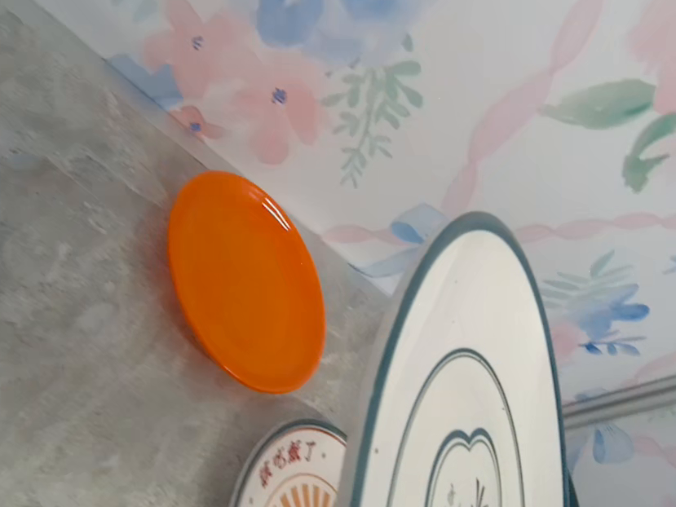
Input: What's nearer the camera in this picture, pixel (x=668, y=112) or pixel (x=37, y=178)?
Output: pixel (x=37, y=178)
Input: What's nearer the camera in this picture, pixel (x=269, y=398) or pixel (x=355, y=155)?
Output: pixel (x=269, y=398)
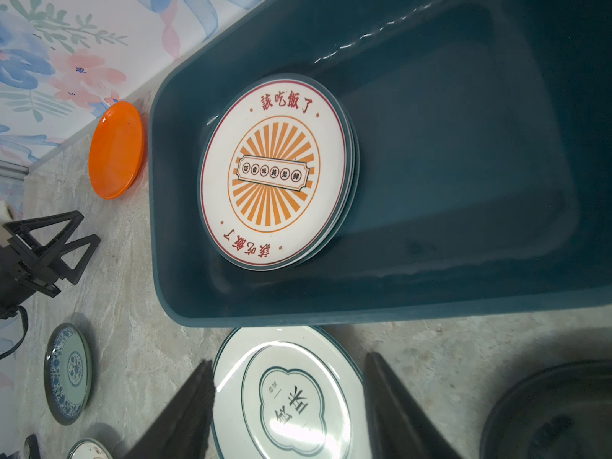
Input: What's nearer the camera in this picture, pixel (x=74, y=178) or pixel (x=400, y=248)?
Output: pixel (x=400, y=248)
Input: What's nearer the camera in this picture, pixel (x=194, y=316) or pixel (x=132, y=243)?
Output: pixel (x=194, y=316)
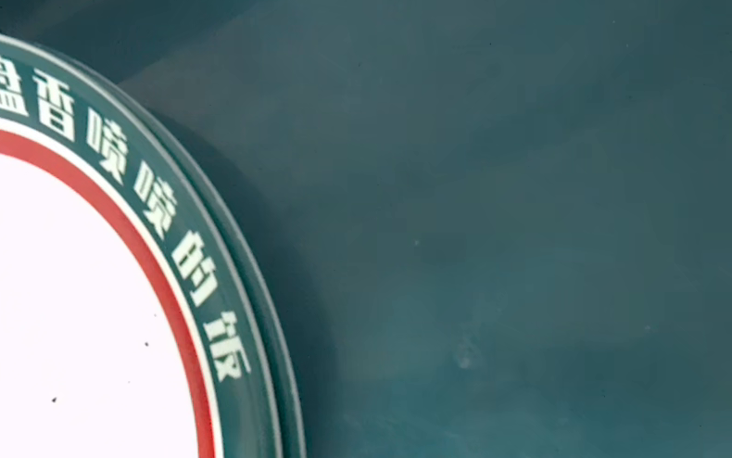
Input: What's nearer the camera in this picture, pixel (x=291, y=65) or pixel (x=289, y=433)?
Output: pixel (x=289, y=433)
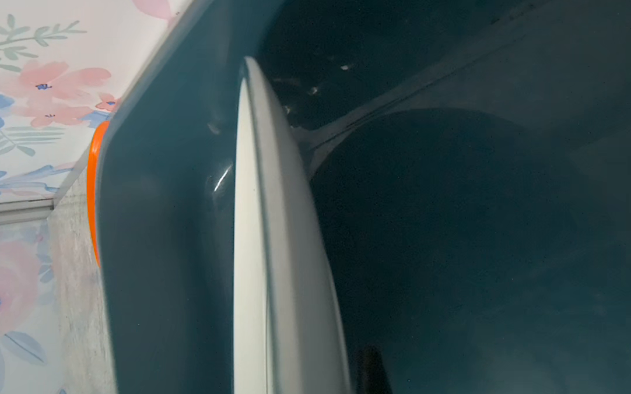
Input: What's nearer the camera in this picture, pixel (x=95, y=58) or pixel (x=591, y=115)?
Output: pixel (x=591, y=115)
